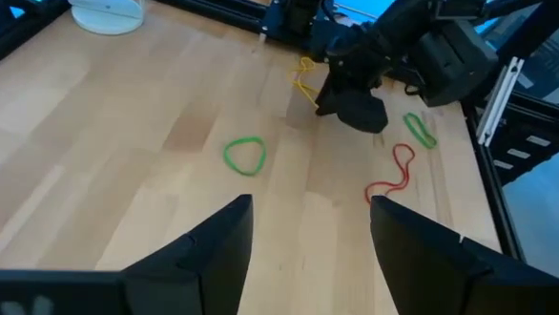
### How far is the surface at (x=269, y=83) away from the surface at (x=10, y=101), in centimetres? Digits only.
33.9

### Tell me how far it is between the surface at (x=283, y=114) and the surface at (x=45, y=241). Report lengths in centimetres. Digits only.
32.4

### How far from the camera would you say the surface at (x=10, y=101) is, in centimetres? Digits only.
36.0

